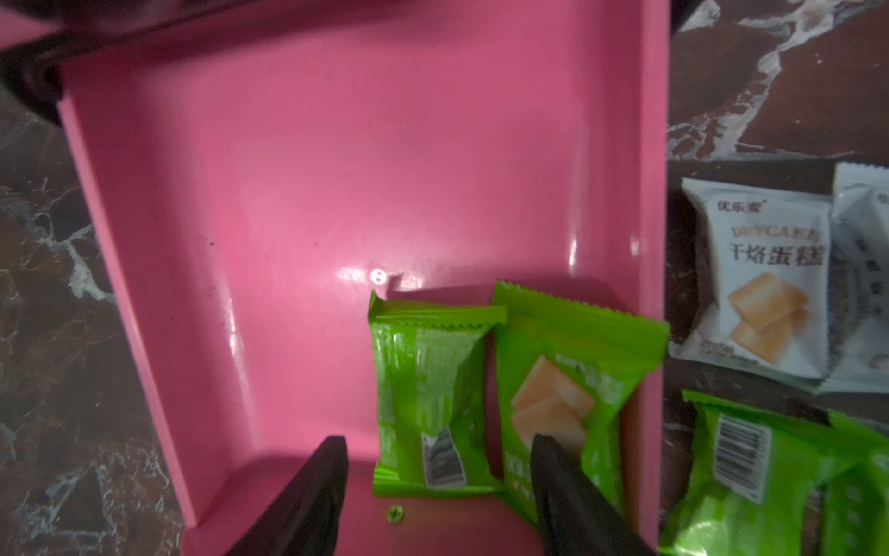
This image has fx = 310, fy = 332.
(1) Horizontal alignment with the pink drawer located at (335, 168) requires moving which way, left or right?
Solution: left
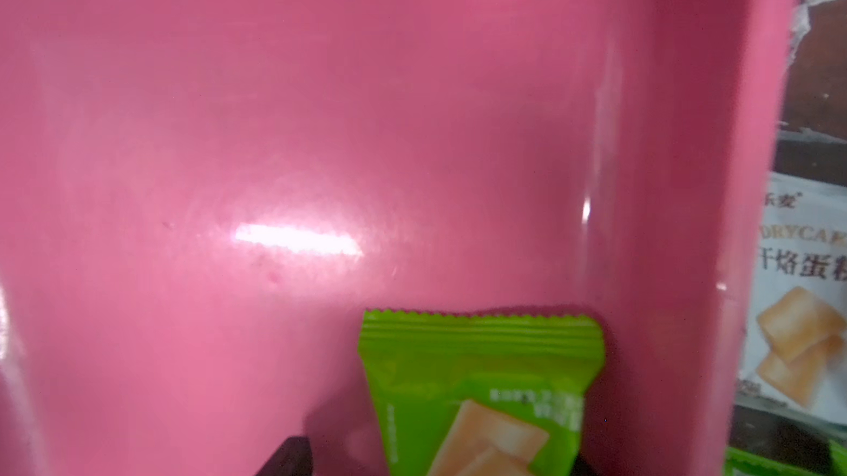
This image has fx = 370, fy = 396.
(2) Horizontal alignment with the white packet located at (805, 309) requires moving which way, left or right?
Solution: right
